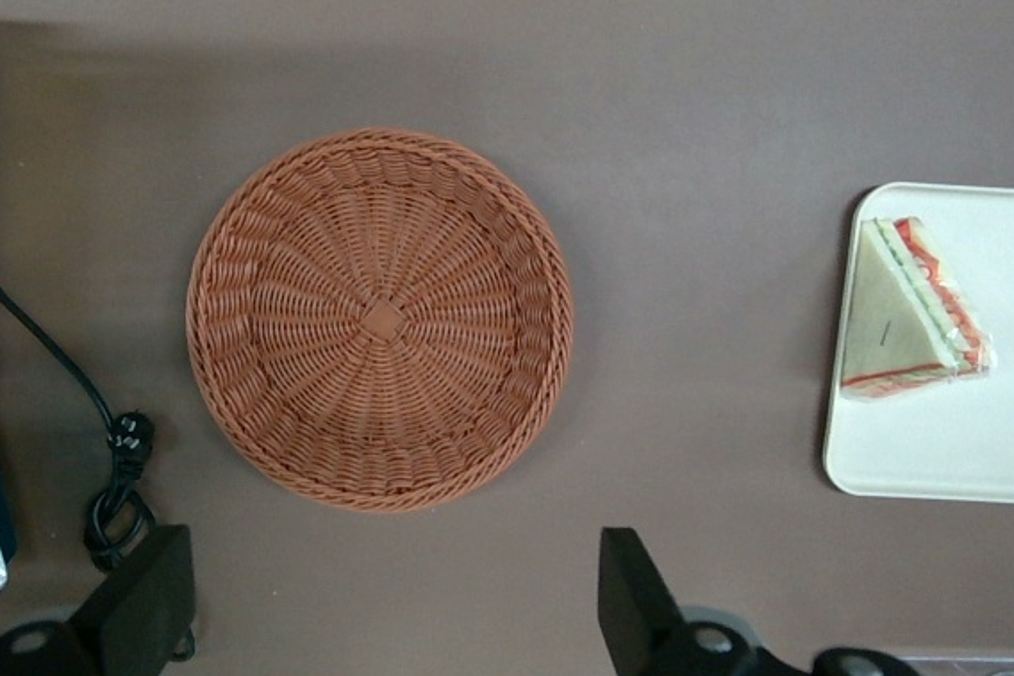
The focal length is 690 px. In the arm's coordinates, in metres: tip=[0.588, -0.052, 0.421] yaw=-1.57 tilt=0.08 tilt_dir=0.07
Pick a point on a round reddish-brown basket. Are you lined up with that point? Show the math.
Round reddish-brown basket: at (379, 302)
Going straight down, the gripper lands at: (438, 336)
Offset right in the picture ≈ -0.048 m
Offset up in the picture ≈ 0.028 m
Picture right, in the arm's axes = (cos(yaw), sin(yaw)) = (cos(-1.57), sin(-1.57)) = (0.001, -1.000)
Picture up, in the arm's axes = (-sin(yaw), cos(yaw)) = (1.000, 0.001)
Move = offset right × picture right + offset up × picture up = -0.048 × (0.001, -1.000) + 0.028 × (1.000, 0.001) = (0.028, 0.048) m
Target = tip + move = (0.588, -0.052) + (0.028, 0.048) = (0.616, -0.004) m
Distance to move = √(0.028² + 0.048²) = 0.056 m
Lined up (within 0.02 m)? 0.056 ≥ 0.02, so no
